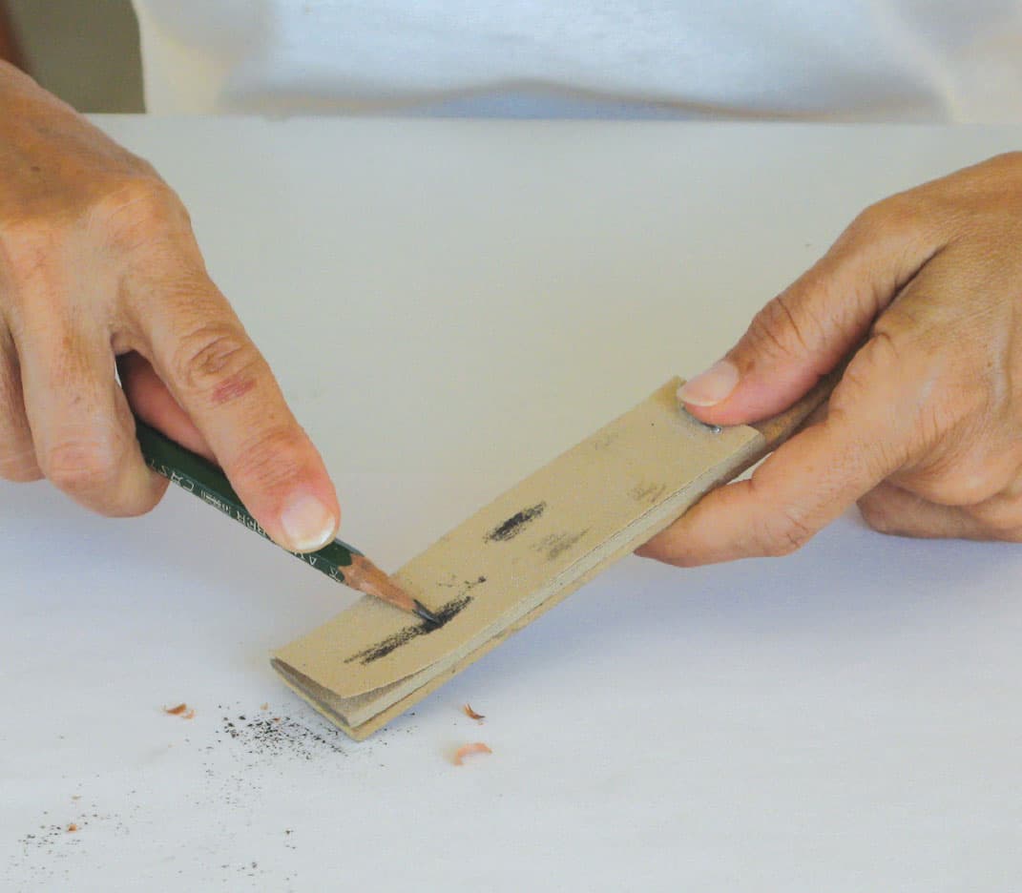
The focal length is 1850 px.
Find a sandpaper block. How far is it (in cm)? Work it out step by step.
Position in the image: (522, 558)
Opposite edges: (305, 696), (824, 383)
Apparent span = sqrt((824 - 305)^2 + (696 - 383)^2) = 606 px
Physical span: about 12.5 cm
Depth = focal length * physical span / apparent span = 1850 * 12.5 / 606 = 38.2 cm
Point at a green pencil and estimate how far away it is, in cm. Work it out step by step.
Position in the image: (233, 507)
Opposite edges: (135, 427), (437, 623)
Apparent span = sqrt((437 - 135)^2 + (623 - 427)^2) = 360 px
Physical span: about 7.5 cm
Depth = focal length * physical span / apparent span = 1850 * 7.5 / 360 = 38.5 cm
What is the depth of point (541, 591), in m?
0.375
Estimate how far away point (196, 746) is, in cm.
36.5
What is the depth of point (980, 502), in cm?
41.7
